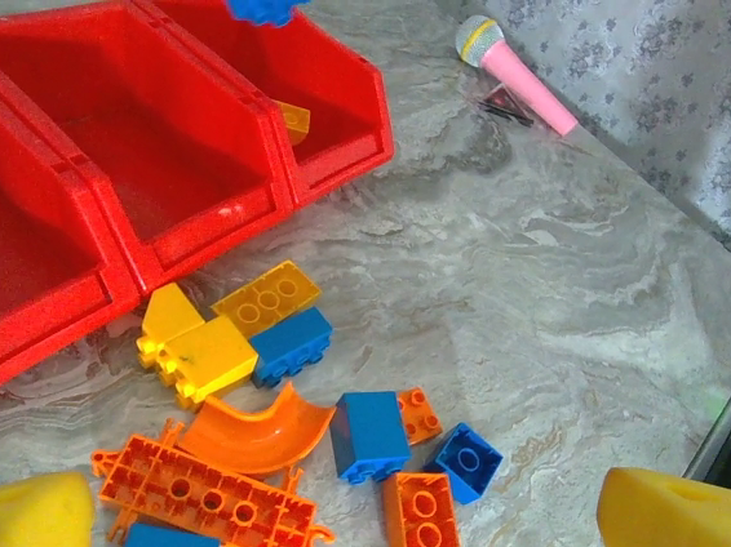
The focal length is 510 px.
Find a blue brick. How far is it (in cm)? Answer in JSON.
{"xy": [371, 436], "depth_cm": 26.7}
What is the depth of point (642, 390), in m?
0.391
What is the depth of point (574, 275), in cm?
44.6
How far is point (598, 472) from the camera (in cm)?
33.6
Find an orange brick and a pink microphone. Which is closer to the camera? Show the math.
Orange brick: at (424, 520), depth ~ 26.7 cm
Pink microphone: at (513, 70), depth ~ 57.7 cm
Comparison: 26.7 < 57.7
Closer to the camera: orange brick
